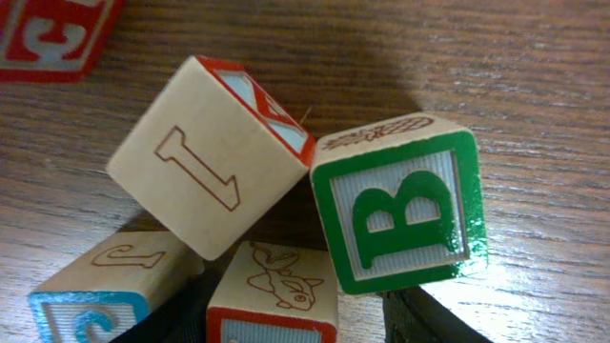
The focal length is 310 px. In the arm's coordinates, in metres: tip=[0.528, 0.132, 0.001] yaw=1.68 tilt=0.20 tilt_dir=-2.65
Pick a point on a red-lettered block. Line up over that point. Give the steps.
Red-lettered block: at (55, 30)
Going straight down, the gripper lands at: (302, 274)
Error right in the image ~ -0.054 m
Error up in the image ~ 0.070 m
Image right, in the arm's axes = (cos(yaw), sin(yaw)) = (cos(1.68), sin(1.68)) = (-0.109, 0.994)
Image up, in the arm's axes = (-sin(yaw), cos(yaw)) = (-0.994, -0.109)
Move = error right * image right + error up * image up = -0.054 * (-0.109, 0.994) + 0.070 * (-0.994, -0.109) = (-0.064, -0.061) m
Goal = tip + move = (0.528, 0.132) + (-0.064, -0.061) = (0.464, 0.071) m
Distance to move = sqrt((-0.064)**2 + (-0.061)**2) = 0.088 m
Lined up before the move (within 0.02 m)? 0.088 >= 0.02, so no
